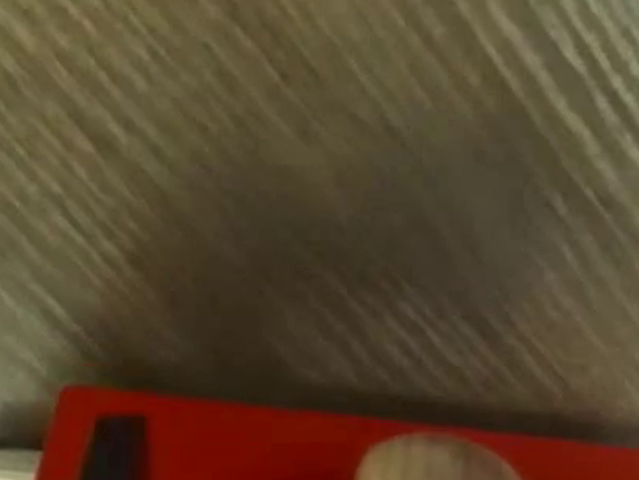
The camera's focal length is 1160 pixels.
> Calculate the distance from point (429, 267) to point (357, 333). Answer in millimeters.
18 millimeters
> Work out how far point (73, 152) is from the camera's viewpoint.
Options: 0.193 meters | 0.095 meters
0.193 meters
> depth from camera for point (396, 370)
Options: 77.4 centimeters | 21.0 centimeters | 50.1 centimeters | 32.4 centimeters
21.0 centimeters
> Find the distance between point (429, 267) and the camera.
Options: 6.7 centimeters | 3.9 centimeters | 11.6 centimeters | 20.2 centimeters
20.2 centimeters
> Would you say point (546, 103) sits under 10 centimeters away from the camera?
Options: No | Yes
No
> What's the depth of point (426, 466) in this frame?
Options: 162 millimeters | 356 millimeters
162 millimeters
